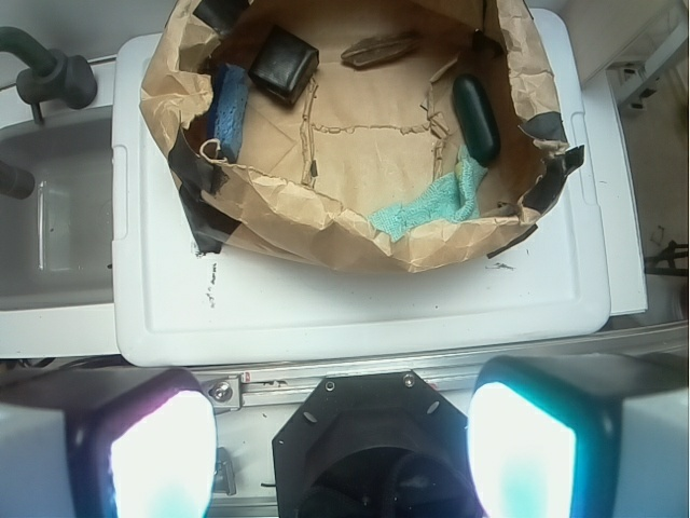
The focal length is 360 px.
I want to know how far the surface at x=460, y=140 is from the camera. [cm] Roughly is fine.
29 cm
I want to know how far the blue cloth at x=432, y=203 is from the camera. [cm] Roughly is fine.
28 cm
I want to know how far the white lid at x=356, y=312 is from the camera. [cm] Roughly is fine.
29 cm
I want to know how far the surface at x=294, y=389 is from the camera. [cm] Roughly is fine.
29 cm
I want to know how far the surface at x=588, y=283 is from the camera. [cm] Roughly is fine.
29 cm
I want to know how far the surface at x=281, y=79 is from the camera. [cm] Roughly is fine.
28 cm
